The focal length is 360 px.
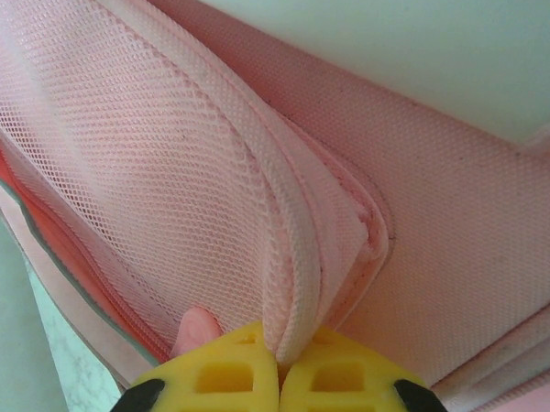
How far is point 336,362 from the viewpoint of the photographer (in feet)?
0.232

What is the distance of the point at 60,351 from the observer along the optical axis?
545 millimetres

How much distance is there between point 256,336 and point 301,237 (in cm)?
2.6

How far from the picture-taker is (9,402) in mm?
577

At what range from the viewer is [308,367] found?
6.9 cm

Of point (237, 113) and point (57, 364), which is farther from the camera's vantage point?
point (57, 364)

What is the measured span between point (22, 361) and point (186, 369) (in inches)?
27.75

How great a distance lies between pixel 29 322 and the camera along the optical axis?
2.035ft

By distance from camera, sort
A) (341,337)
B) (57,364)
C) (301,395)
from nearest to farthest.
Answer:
(301,395), (341,337), (57,364)

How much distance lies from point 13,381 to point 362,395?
73.0 cm

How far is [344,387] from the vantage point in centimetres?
7.2

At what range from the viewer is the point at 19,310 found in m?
0.617

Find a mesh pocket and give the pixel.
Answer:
(123, 182)

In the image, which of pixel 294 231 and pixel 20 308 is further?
pixel 20 308

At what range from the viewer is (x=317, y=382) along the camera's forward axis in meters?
0.069

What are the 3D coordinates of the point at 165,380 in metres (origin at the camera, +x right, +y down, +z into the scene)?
(-0.019, 0.031, 0.064)

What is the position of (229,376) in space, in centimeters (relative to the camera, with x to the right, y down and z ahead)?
(-0.9, 3.4, 7.2)
